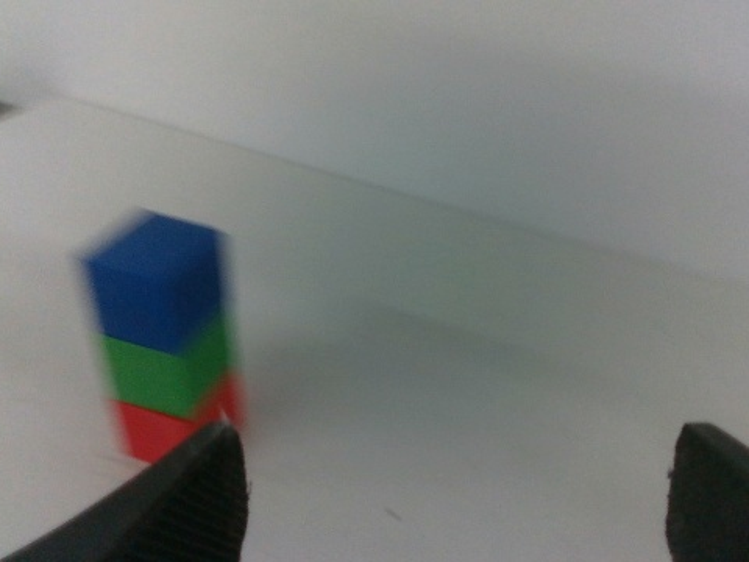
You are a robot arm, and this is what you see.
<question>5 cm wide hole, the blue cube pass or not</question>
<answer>no</answer>
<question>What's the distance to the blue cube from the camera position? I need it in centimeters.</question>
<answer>Estimated at 32.6 cm.</answer>
